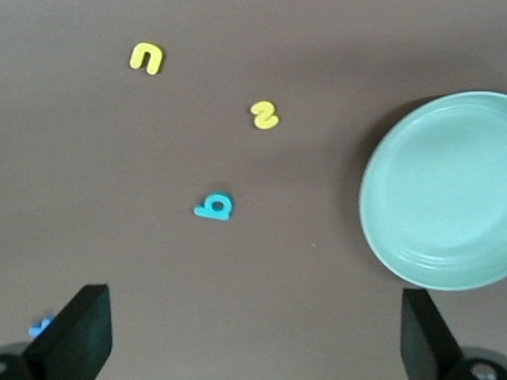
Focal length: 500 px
Prompt: What advance is still needed to bring the fingertips level with the blue plate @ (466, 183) (meters)? Answer in a sentence.
Response: The forward offset of the blue plate from the gripper's fingertips along the gripper's axis is 0.31 m.

Prompt: If I wanted my jaws lined up with the blue plate, how far would I slide sideways (meters)? Answer in a sentence.
Response: The horizontal offset in the image from the tool tip to the blue plate is 0.18 m to the right.

